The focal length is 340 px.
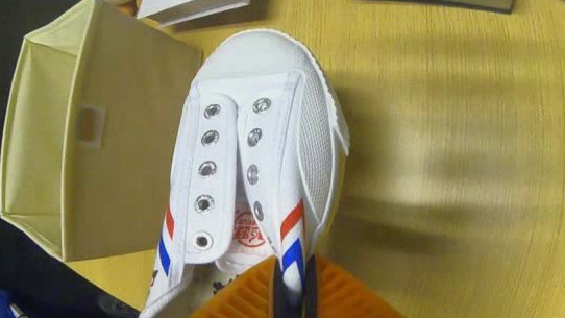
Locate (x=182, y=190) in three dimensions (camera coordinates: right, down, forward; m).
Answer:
(-0.045, 0.017, 0.152)

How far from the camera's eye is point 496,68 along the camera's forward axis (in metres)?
0.250

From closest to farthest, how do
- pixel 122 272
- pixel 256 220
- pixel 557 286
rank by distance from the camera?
pixel 256 220 → pixel 557 286 → pixel 122 272

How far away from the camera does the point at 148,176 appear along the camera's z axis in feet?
1.091

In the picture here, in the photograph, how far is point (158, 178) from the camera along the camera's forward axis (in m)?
0.348

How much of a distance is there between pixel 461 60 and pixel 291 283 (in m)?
0.260

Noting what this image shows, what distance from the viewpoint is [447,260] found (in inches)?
10.27

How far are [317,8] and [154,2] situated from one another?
0.622 feet

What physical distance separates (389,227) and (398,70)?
0.537ft

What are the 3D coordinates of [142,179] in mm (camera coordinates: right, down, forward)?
(-141, 27, 325)

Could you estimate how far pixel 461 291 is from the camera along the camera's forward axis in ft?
0.824

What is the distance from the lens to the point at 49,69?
1.219 ft

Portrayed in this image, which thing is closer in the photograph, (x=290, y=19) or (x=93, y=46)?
(x=93, y=46)

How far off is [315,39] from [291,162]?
24.0cm

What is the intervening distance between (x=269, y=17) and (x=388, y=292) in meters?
0.352

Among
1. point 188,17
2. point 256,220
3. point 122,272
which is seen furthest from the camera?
point 122,272

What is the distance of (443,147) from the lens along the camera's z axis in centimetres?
27.0

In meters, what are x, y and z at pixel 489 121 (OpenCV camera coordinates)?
(0.176, -0.033, 0.252)

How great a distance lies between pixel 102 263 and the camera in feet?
1.537

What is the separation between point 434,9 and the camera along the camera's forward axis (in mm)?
276

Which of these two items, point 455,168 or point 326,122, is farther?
point 455,168

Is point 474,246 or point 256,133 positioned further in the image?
point 474,246

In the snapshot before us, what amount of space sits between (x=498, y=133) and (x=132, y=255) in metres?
0.470
